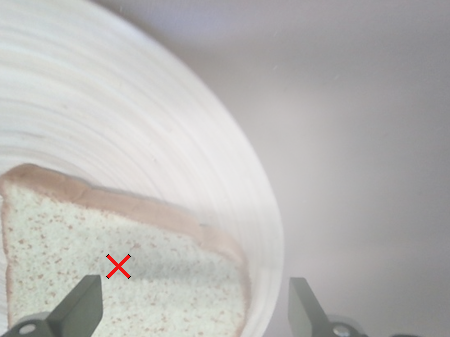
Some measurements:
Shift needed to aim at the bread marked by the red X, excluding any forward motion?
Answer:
44 mm to the left, 5 mm up
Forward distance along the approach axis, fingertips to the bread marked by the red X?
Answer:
10 mm
